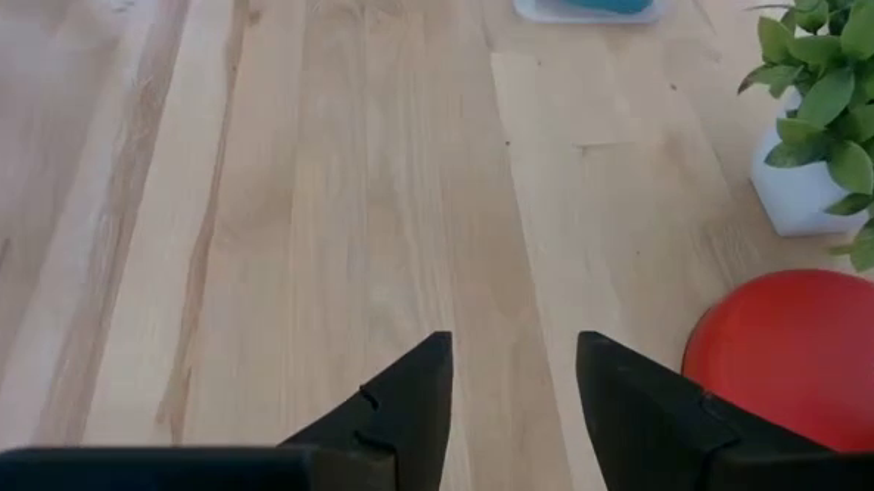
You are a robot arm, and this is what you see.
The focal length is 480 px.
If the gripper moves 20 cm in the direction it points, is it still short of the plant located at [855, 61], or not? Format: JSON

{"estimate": false}

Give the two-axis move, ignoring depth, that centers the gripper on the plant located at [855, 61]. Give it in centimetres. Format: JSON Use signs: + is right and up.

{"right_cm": 14.4, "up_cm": 6.7}

